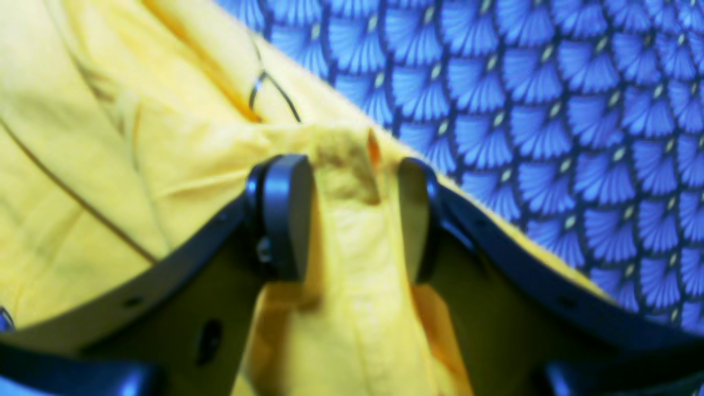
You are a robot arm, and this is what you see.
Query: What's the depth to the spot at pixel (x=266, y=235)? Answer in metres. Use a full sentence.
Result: The camera sees the spot at pixel (x=266, y=235) at a depth of 0.087 m.
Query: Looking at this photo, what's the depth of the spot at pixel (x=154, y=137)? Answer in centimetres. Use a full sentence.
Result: The spot at pixel (x=154, y=137) sits 11.8 cm from the camera.
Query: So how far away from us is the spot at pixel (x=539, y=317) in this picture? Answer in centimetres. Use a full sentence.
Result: From where the picture was taken, the spot at pixel (x=539, y=317) is about 5.4 cm away.
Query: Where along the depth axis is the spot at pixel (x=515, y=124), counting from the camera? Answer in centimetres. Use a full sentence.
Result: The spot at pixel (x=515, y=124) has a depth from the camera of 15.0 cm.
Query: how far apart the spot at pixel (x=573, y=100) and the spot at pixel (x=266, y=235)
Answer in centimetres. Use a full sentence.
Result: The spot at pixel (x=573, y=100) and the spot at pixel (x=266, y=235) sit about 16.1 cm from each other.
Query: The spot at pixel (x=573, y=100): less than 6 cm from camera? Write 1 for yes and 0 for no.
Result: 0
